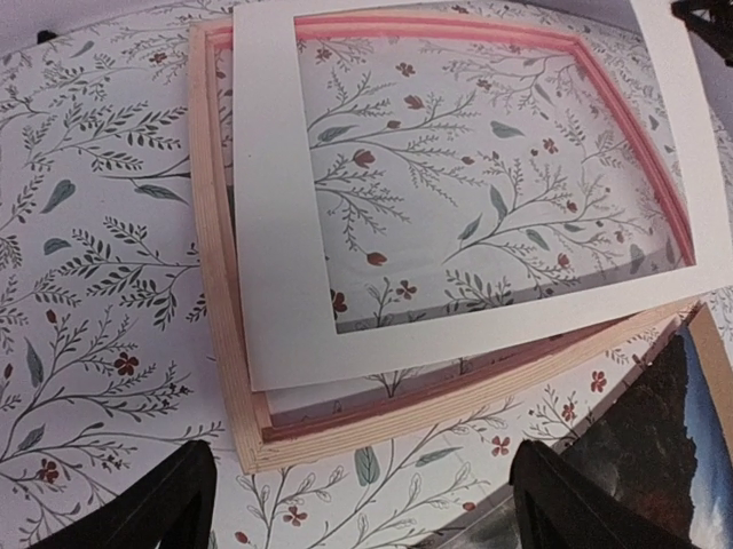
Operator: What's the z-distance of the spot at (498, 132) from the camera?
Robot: About 29.7 cm.
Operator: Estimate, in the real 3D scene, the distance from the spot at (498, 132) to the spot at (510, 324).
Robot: About 16.2 cm.
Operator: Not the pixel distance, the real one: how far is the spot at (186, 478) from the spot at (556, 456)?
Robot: About 8.9 cm.
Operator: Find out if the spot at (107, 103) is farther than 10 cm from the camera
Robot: Yes.
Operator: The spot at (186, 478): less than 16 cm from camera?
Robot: Yes.
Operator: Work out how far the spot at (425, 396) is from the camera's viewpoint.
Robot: About 20.4 cm.
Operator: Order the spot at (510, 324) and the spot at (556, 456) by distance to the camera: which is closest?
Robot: The spot at (556, 456).
